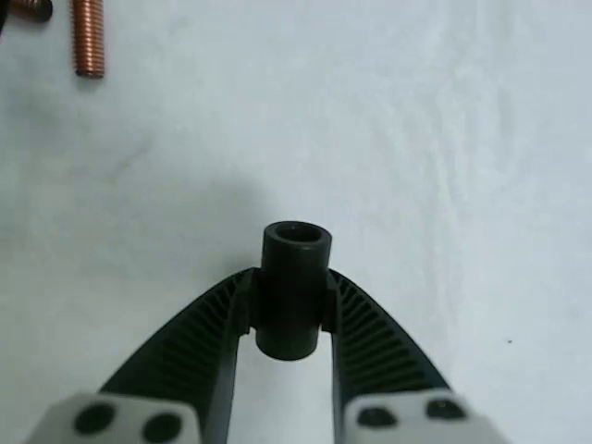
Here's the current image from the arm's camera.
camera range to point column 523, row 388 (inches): 6.2
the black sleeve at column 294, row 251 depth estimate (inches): 4.6
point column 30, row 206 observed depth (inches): 5.9
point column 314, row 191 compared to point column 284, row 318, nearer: point column 284, row 318
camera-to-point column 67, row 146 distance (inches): 5.7
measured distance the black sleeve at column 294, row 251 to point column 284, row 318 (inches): 0.9
